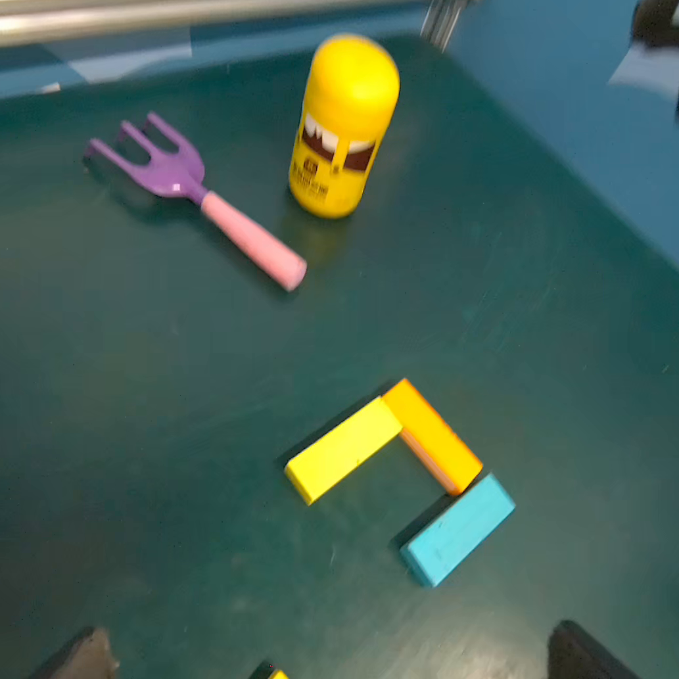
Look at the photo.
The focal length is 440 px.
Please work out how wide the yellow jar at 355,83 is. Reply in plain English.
Probably around 6.4 cm.
